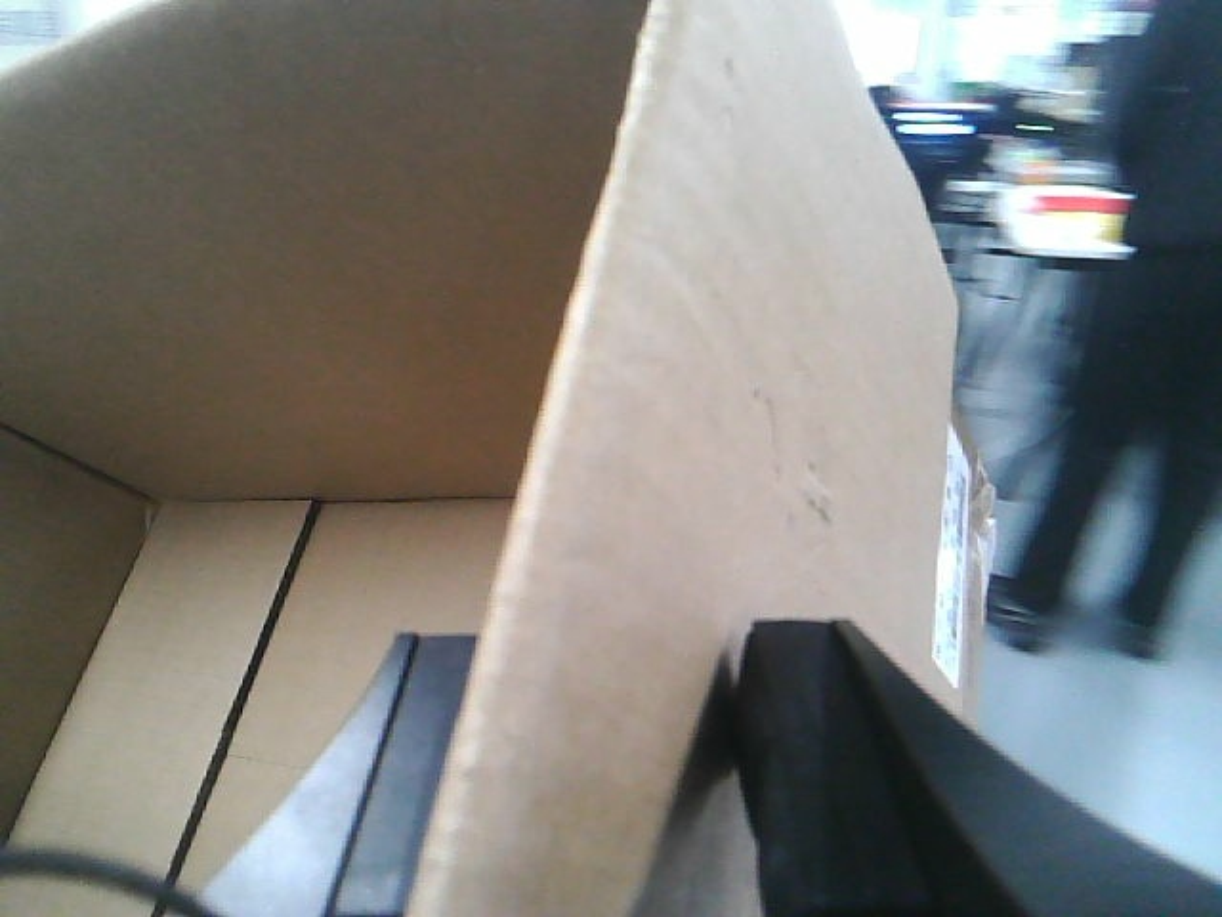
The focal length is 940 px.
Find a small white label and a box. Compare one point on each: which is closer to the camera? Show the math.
Small white label: at (957, 501), depth ≈ 26.8 cm
Box: at (684, 348), depth ≈ 10.2 cm
Compare the depths: 10.2 < 26.8
Answer: box
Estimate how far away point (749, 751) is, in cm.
8.9
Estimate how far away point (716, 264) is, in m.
0.111
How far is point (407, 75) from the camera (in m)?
0.176
